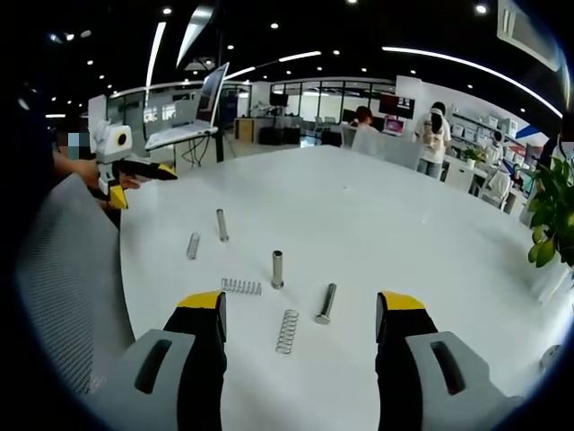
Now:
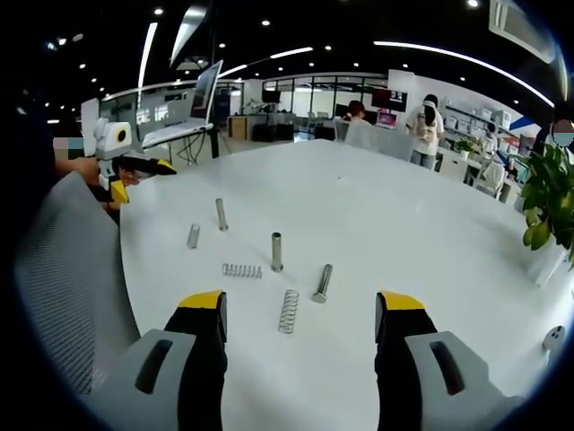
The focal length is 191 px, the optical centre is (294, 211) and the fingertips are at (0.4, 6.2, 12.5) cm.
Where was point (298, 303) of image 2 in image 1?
[297, 322]
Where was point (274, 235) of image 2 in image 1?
[276, 253]
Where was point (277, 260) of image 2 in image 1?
[278, 277]
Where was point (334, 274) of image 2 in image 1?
[338, 292]
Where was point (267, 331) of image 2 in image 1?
[265, 349]
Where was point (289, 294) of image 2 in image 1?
[288, 314]
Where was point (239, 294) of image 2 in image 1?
[237, 309]
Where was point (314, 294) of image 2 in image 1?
[317, 316]
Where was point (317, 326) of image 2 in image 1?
[318, 346]
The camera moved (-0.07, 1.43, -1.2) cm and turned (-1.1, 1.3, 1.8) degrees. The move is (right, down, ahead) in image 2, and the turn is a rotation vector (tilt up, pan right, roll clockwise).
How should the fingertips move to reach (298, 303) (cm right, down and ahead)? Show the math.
In image 1: (297, 322)
Lens distortion: too large to triangulate
Depth by eye ≈ 20.5 cm
Right of the camera ≈ 0.4 cm
Down from the camera ≈ 10.6 cm
From the fingertips = (right, down, depth) - fingertips = (0.4, 10.6, 20.5) - (0.4, 6.2, 12.5) = (0.0, 4.4, 8.0) cm
Would the fingertips close on that exact spot? no
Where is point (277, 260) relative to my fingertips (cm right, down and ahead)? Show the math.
In image 1: (278, 277)
Lens distortion: small
Without the rotation = (278, 277) rotated by (1.1, -1.3, -1.8) degrees = (276, 274)
Disparity in y = 274 - 260 = 14 px
Pixels from centre = 274 - 211 = 63 px
Depth = (focal length * move down - pixels from centre * move ahead) / disparity = (191 * 1.43 - 63 * (-1.2)) / 14 = (273.13 - (-75.6)) / 14 = 348.73 / 14 = 24.9 cm
Right of the camera = (x - centre x) * depth / focal length = (277 - 294) * 24.9 / 191 = -2.2 cm
Down from the camera = (y - centre y) * depth / focal length = (260 - 211) * 24.9 / 191 = 6.4 cm
From the fingertips = (right, down, depth) - fingertips = (-2.2, 6.4, 24.9) - (0.4, 6.2, 12.5) = (-2.6, 0.2, 12.4) cm
Would the fingertips close on that exact spot? no
